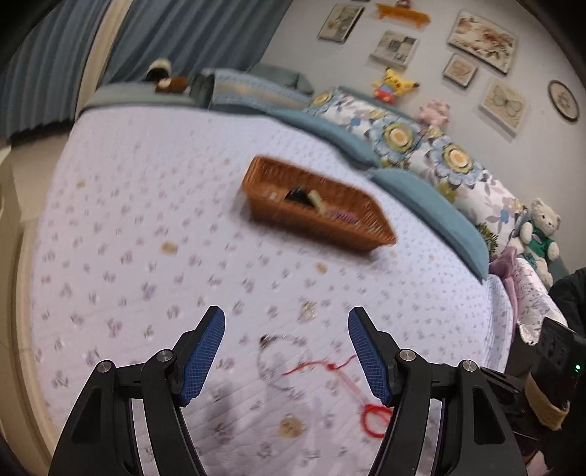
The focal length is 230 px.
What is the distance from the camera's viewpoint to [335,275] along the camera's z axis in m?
0.34

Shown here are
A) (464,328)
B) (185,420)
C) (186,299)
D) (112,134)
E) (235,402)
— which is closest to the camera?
(185,420)

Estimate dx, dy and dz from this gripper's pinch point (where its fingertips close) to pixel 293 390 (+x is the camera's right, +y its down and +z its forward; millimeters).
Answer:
(5, 93, 46)

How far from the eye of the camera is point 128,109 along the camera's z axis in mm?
579

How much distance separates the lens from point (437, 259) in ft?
1.91

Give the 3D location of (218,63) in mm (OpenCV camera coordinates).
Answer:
(-696, -1871, 1615)

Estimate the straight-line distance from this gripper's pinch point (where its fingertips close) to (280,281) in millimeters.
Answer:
153

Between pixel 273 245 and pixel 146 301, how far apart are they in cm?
19.9

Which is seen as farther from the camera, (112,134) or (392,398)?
(112,134)

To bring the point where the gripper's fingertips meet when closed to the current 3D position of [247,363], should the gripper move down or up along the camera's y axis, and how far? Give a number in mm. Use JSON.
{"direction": "down", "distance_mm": 67}

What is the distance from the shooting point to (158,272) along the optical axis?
8.29 inches

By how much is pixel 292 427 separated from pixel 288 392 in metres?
0.03

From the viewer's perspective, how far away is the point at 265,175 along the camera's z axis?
1.514 ft

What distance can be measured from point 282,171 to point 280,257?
230 millimetres

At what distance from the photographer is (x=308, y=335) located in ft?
0.77

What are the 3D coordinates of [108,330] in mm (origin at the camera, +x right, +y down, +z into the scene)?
(-156, 70, 141)

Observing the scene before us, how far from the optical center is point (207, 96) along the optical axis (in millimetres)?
936

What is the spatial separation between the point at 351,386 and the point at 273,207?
25.9 centimetres

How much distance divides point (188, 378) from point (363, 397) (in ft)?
0.67

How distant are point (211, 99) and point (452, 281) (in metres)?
1.27

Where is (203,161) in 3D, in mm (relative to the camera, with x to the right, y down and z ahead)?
(-190, -200, 456)

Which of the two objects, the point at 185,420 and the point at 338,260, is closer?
the point at 185,420

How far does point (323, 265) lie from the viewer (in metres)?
0.35

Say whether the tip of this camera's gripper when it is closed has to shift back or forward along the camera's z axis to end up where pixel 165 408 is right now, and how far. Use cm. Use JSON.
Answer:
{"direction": "back", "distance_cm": 8.4}

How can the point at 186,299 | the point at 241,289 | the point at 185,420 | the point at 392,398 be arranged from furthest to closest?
1. the point at 241,289
2. the point at 186,299
3. the point at 185,420
4. the point at 392,398

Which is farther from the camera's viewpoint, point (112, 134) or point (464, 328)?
point (112, 134)

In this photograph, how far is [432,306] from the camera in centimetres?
37.3
